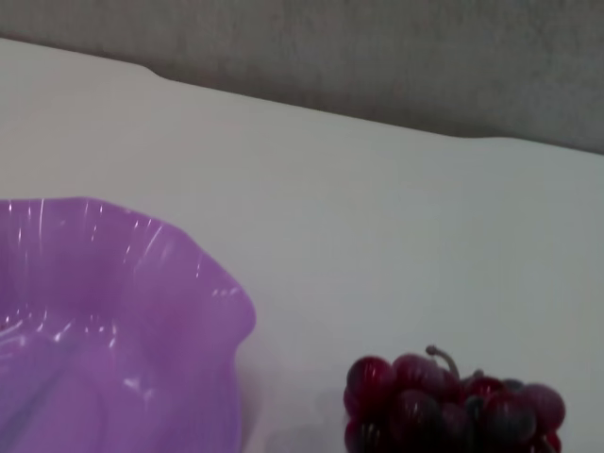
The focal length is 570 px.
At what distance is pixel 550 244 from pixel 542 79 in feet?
0.621

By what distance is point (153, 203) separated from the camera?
1.371 ft

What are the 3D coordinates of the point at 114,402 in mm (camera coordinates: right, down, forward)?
(-88, 80, 264)

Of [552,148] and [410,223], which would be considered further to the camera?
[552,148]

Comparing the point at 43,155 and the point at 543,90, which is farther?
the point at 543,90

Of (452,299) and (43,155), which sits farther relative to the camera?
(43,155)

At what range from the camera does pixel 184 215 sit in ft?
1.335

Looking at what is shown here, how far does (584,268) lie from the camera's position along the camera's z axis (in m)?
0.381

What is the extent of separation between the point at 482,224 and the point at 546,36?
0.195 meters

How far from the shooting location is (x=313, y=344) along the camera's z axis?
305 mm

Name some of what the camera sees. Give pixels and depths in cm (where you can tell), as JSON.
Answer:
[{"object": "dish", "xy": [95, 312], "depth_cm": 29.8}, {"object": "grapes", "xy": [453, 407]}]

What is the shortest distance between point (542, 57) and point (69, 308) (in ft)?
1.426

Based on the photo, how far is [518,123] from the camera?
54.8 centimetres

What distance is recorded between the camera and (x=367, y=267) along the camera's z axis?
1.205ft

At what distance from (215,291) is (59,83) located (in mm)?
456

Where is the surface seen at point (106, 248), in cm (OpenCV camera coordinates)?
(-10.3, 1.1, 29.4)

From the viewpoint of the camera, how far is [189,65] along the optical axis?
0.655 m

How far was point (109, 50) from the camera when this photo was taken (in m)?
0.692
